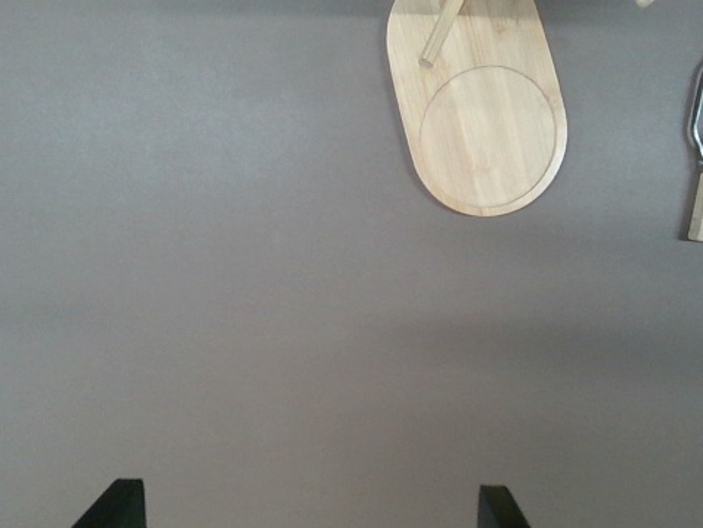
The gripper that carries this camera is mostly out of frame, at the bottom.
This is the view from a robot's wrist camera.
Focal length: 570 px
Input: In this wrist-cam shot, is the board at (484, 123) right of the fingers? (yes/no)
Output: yes
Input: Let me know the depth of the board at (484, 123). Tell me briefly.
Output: I'd estimate 49.1 cm.
